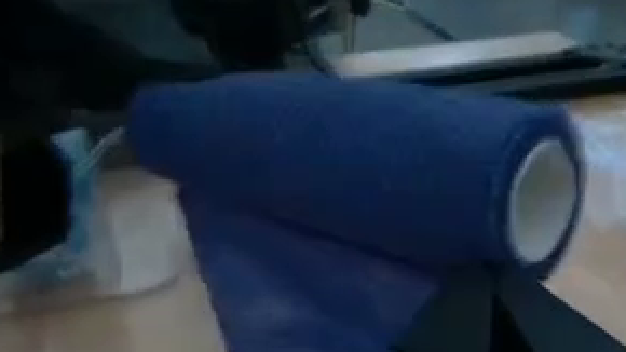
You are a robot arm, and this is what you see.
A gripper closing on the roll at (424, 173) needs an opening of about 3 centimetres.
The distance from the camera to the roll at (424, 173) is 11 centimetres.
